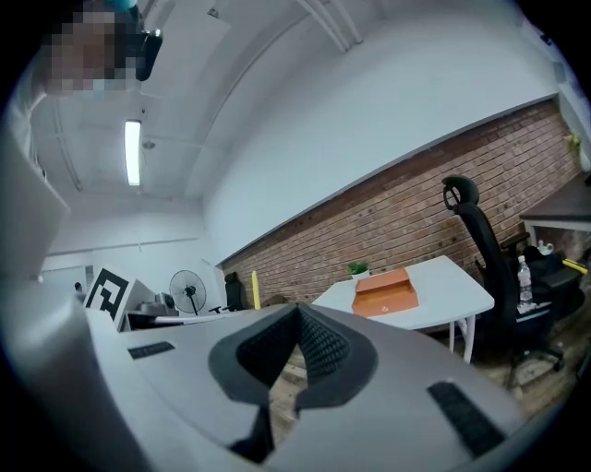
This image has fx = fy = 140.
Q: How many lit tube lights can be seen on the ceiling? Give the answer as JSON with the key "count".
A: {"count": 1}
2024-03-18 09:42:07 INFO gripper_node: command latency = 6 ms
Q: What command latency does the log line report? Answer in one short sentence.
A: The log line reports a command latency of 6 ms.
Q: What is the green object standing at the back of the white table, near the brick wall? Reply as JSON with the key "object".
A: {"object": "potted plant"}
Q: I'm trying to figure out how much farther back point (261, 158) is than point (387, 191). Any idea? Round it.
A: Around 0.6 m.
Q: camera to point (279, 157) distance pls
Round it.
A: Around 1.4 m.
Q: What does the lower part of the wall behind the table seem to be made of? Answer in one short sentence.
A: It seems to be made of brick.
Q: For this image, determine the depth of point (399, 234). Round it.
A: Around 0.9 m.
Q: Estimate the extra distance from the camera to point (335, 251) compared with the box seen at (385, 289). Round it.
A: Around 0.7 m.
